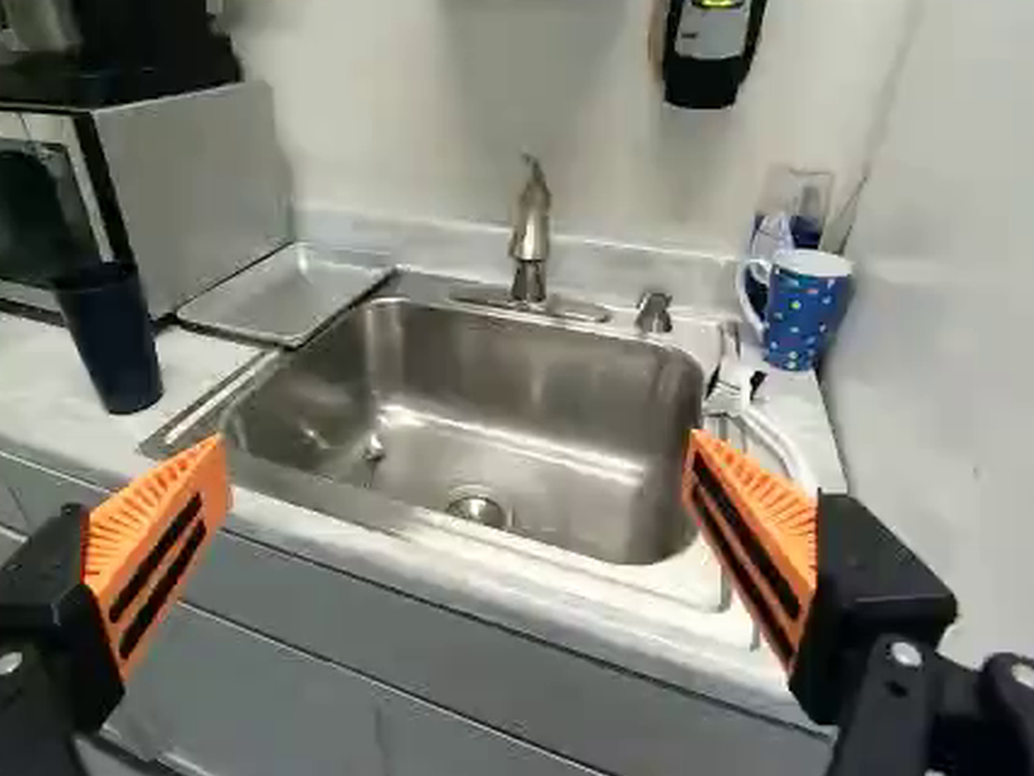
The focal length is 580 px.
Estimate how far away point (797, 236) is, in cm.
76.4
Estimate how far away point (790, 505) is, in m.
0.14
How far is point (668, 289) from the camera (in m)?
0.89
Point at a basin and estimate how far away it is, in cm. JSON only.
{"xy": [518, 425], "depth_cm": 91.1}
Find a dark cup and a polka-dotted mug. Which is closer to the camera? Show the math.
Dark cup: at (103, 306), depth ~ 60.2 cm
Polka-dotted mug: at (809, 280), depth ~ 67.1 cm
Comparison: 60.2 < 67.1
Answer: dark cup
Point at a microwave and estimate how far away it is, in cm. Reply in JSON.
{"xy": [168, 185], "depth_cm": 79.4}
